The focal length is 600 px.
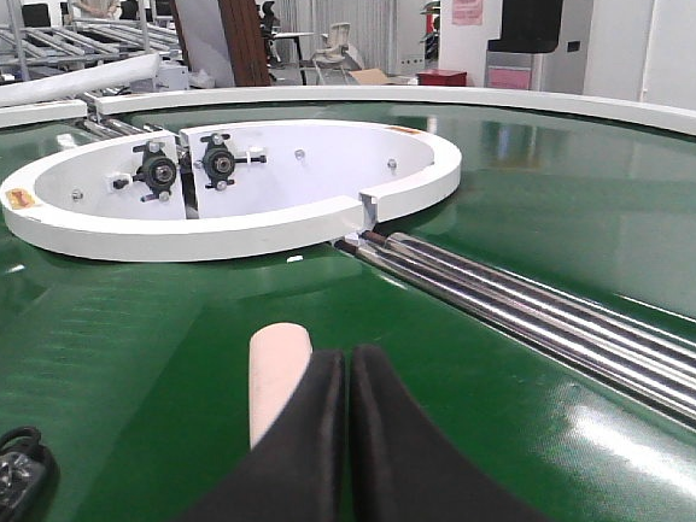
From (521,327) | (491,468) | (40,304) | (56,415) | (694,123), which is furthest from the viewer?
(694,123)

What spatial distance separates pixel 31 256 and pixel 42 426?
0.315 m

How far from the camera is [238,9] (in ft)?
6.455

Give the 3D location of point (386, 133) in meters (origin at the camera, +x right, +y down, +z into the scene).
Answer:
(0.070, -0.230, 1.065)

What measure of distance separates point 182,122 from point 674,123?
106.0cm

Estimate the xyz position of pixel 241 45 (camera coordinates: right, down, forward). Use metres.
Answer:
(-0.361, -0.737, 2.015)

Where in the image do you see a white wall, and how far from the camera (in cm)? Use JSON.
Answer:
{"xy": [680, 34], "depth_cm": 309.5}

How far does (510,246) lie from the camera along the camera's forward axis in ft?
2.167

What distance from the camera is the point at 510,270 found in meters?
0.605

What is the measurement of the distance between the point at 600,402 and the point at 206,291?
34.9 centimetres

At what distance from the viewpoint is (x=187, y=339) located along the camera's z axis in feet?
1.600

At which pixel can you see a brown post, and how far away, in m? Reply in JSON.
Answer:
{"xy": [244, 27], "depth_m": 1.998}

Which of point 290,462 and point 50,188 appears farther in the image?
point 50,188

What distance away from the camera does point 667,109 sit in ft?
3.970

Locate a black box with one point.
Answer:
(526,13)

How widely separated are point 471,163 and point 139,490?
31.15 inches

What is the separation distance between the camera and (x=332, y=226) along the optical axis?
65.7 centimetres

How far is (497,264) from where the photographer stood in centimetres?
61.8

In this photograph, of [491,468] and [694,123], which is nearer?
[491,468]

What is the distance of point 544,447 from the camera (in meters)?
0.365
